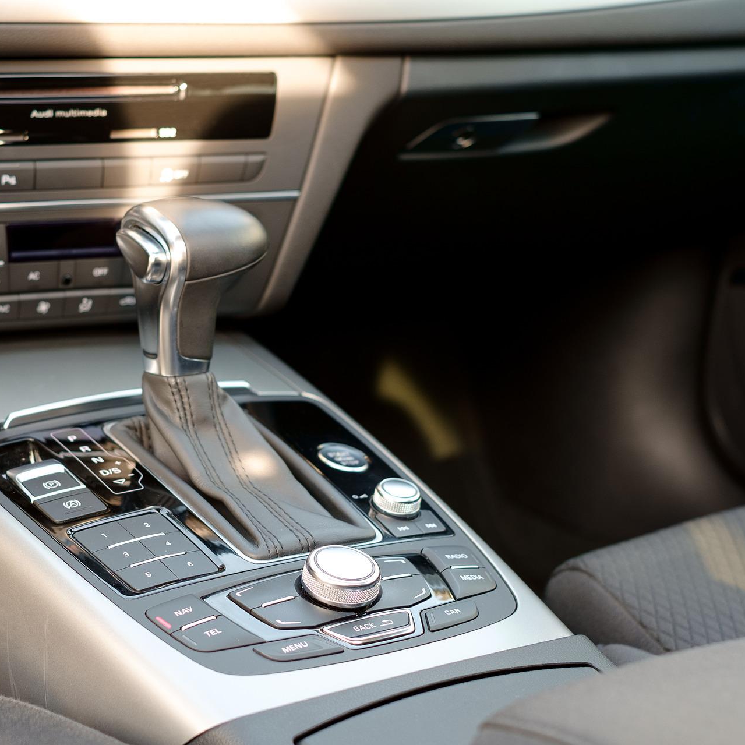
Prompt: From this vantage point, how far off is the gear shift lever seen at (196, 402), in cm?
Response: 77

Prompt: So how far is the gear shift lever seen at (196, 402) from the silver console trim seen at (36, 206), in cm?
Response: 14

